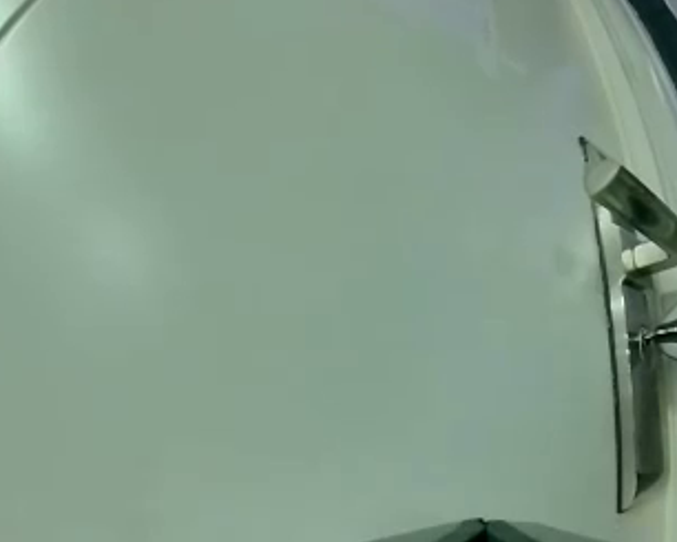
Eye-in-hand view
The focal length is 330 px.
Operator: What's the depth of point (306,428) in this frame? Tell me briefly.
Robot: I'd say 13.2 cm.
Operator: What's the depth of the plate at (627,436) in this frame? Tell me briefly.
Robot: I'd say 15.5 cm.
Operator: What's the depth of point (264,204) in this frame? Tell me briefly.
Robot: I'd say 16.3 cm.
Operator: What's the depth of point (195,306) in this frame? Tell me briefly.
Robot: I'd say 14.2 cm.
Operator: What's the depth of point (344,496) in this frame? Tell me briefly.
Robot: I'd say 12.3 cm.
